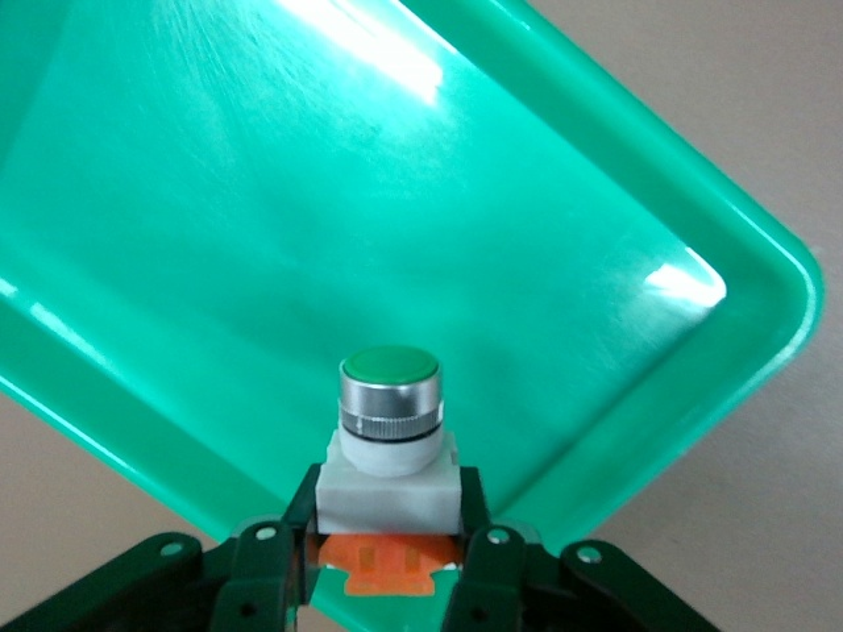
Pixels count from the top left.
Please, the length of the orange block at (382, 570)? Give it in centimeters. Just the number. 3.5
Guess how far the white-bodied button at (390, 454) is from the lens. Give it in centimeters. Just the number. 12.8
